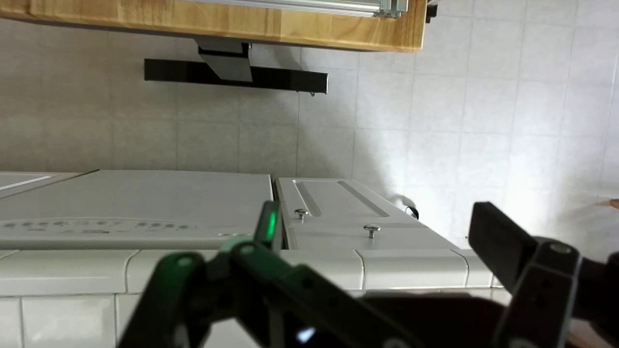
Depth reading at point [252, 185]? 1.09 m
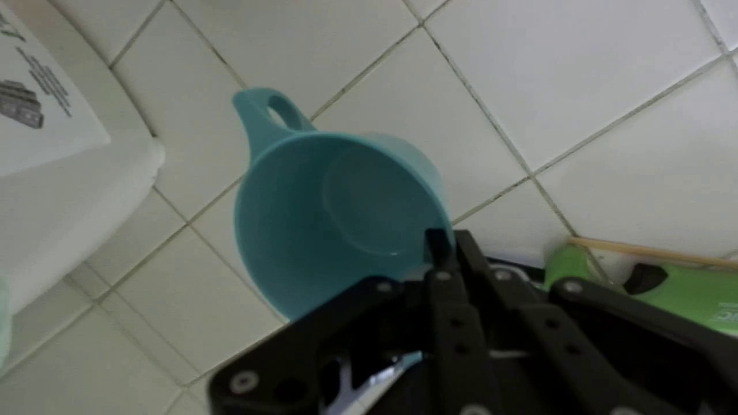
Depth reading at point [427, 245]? 0.15 m
